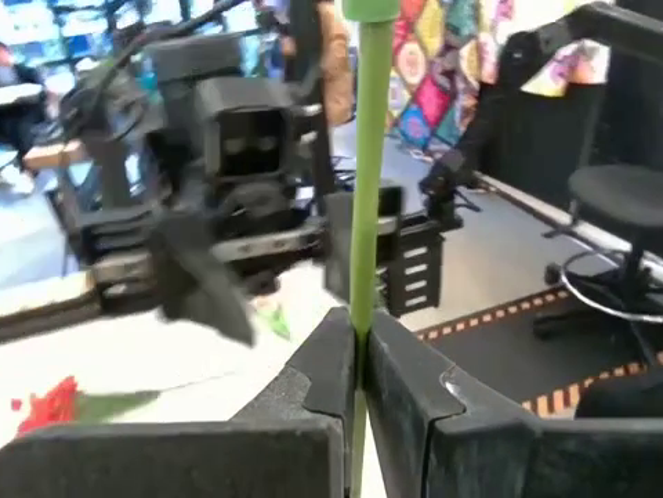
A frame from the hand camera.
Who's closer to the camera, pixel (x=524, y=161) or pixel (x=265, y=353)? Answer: pixel (x=265, y=353)
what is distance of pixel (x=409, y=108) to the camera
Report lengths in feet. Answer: 11.0
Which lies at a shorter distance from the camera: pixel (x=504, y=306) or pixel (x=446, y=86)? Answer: pixel (x=504, y=306)
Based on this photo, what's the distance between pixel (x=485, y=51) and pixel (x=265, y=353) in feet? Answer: 8.0
